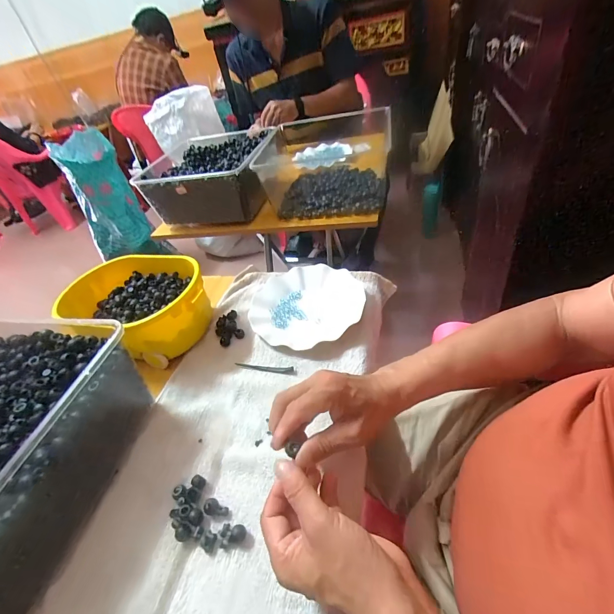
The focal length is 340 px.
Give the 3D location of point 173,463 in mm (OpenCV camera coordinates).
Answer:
(-158, 186, 400)

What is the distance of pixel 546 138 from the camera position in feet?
1.96

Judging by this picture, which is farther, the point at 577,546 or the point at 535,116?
the point at 535,116

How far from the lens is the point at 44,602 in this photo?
1.002ft

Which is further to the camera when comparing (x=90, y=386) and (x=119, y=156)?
(x=119, y=156)

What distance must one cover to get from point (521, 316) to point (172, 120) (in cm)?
141.4

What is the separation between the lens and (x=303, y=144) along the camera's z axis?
1171mm

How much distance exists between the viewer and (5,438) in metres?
0.34

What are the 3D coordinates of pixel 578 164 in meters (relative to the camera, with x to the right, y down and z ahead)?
(0.494, -0.259, 0.612)

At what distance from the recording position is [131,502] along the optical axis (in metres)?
0.37

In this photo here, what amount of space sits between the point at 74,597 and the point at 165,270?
43.2 centimetres

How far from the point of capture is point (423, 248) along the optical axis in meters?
1.36

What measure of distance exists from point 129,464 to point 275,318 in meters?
0.27

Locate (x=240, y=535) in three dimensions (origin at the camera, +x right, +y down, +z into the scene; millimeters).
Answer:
(-65, 223, 328)

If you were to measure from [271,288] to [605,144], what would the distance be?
623 mm

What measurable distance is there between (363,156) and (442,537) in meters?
1.12

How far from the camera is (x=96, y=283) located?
59.6 centimetres

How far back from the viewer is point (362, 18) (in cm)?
142.1

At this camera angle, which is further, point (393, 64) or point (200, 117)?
point (393, 64)

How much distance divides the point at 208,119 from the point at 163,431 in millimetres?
1316

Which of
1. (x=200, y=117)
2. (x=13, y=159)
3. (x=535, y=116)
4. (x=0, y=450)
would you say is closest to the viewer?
(x=0, y=450)

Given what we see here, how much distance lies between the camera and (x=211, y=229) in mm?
867

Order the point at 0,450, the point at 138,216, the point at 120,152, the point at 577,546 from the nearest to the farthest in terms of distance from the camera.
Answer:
the point at 577,546 → the point at 0,450 → the point at 138,216 → the point at 120,152
